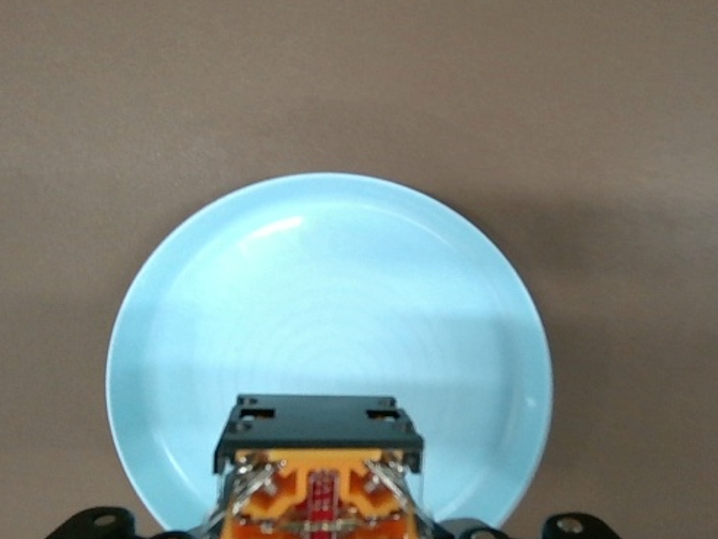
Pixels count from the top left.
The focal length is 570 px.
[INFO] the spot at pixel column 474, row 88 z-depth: 9.4 inches
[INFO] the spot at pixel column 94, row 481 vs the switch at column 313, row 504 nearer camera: the switch at column 313, row 504
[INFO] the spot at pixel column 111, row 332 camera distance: 10.1 inches
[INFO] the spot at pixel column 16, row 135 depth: 9.8 inches
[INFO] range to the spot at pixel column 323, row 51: 9.4 inches
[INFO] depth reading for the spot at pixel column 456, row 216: 9.0 inches
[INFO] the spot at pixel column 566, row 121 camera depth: 9.4 inches
